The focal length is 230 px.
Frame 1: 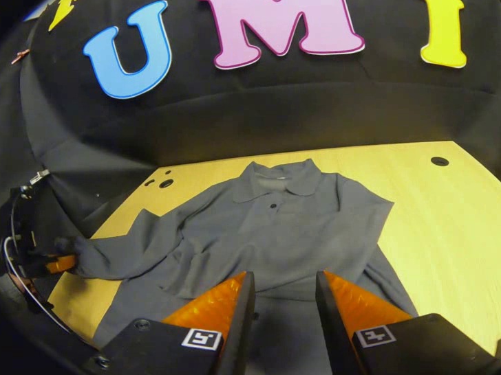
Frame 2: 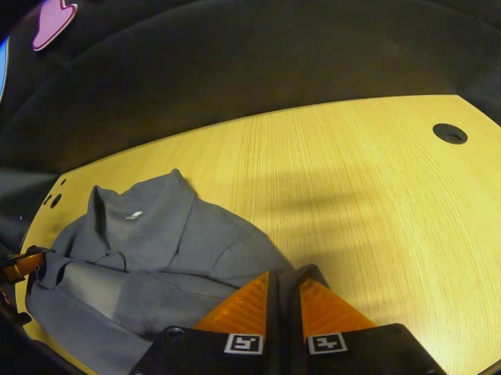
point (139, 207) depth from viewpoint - 10.5in
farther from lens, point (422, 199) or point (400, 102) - point (400, 102)
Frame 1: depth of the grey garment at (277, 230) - 15.6in
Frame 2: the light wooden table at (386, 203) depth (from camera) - 6.9in
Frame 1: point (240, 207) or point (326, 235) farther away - point (240, 207)
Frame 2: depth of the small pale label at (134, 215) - 10.4in
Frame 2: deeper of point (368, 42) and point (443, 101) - point (443, 101)
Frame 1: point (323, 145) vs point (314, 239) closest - point (314, 239)
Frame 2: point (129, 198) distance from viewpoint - 11.1in
